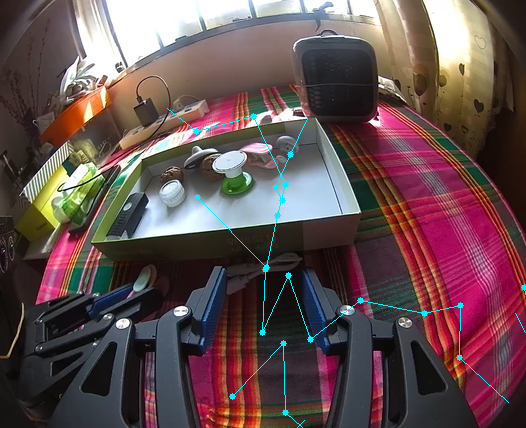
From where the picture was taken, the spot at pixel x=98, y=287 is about 16.3cm away.
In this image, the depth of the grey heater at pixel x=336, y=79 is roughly 20.2cm.
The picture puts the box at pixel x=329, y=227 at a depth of 12.2cm.
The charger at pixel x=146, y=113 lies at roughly 38.8cm from the camera.
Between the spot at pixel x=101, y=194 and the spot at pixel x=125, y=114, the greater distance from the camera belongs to the spot at pixel x=125, y=114.
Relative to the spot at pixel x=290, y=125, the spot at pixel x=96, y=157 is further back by 22.5cm.
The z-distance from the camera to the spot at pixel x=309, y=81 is 21.5cm.
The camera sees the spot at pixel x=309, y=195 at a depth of 17.8cm.
